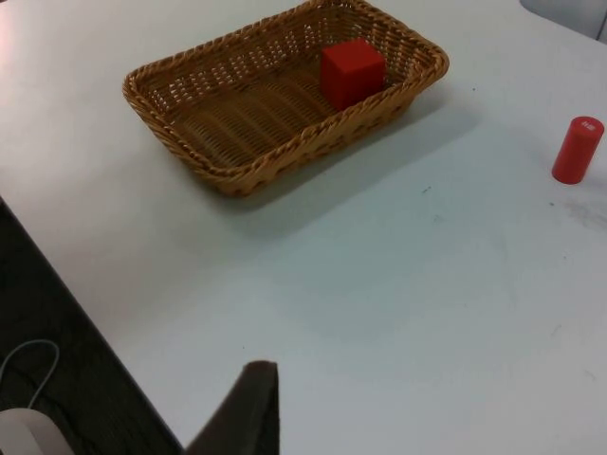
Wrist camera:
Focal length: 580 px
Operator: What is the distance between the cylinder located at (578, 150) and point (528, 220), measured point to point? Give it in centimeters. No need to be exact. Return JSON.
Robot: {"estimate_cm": 8}
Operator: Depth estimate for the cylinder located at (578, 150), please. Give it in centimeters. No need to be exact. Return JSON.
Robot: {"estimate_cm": 52}
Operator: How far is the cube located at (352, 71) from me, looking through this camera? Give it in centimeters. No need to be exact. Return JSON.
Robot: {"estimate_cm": 57}
